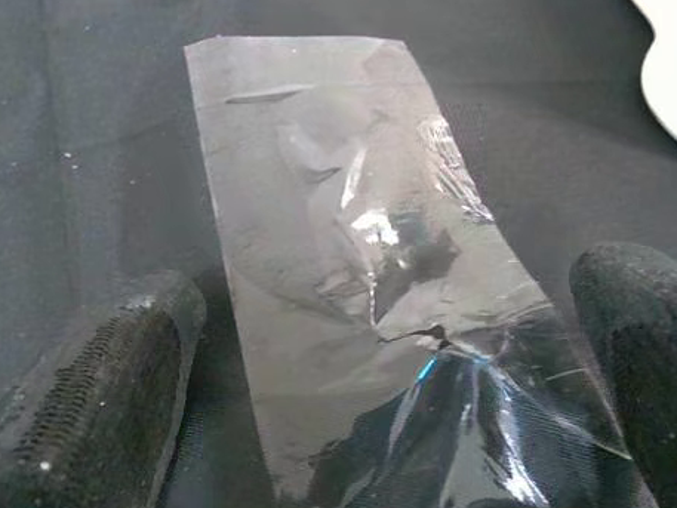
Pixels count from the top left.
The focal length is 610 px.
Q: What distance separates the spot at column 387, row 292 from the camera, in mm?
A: About 106 mm
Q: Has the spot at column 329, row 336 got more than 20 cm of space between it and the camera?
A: No
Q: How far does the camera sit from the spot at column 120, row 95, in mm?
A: About 145 mm
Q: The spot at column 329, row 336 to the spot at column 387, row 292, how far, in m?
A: About 0.013 m
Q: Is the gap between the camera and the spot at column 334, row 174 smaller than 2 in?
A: No
